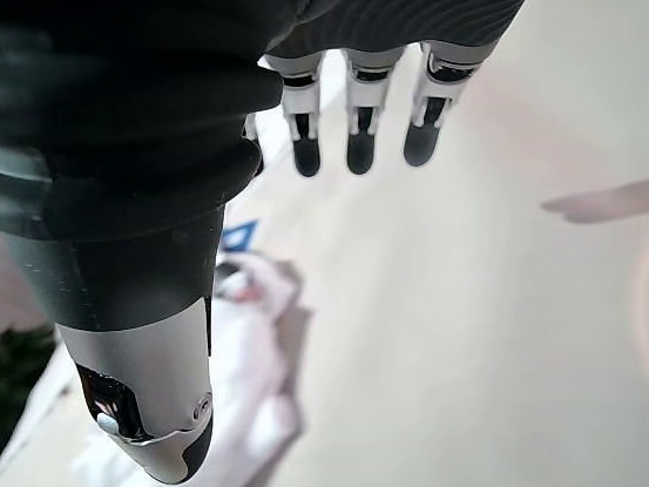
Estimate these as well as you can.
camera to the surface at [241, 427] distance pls about 234 millimeters
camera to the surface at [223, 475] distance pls about 234 millimeters
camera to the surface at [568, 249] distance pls about 202 millimeters
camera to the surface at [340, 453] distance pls about 224 millimeters
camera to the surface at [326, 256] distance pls about 311 millimeters
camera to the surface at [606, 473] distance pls about 173 millimeters
